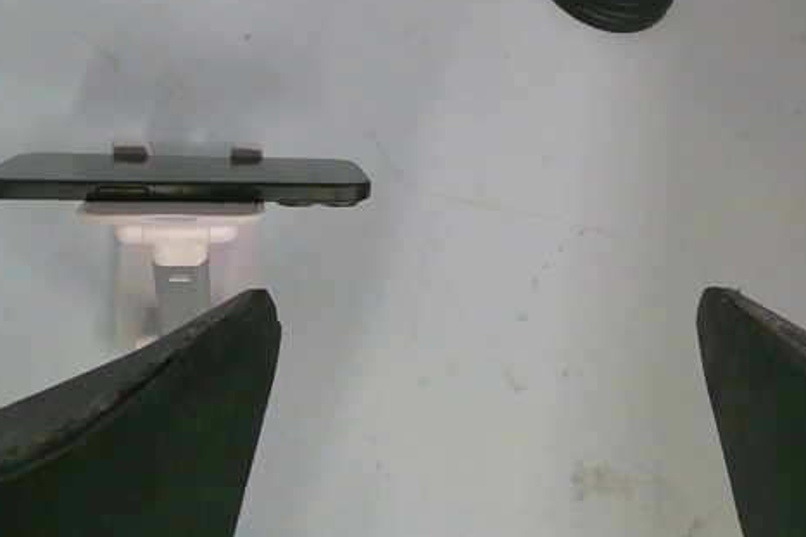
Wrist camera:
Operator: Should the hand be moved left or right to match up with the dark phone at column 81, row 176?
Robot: left
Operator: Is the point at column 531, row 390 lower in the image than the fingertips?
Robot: yes
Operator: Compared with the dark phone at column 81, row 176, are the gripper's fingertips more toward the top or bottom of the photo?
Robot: bottom
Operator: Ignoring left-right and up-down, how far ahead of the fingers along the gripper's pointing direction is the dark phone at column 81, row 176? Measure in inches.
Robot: 4.3 inches
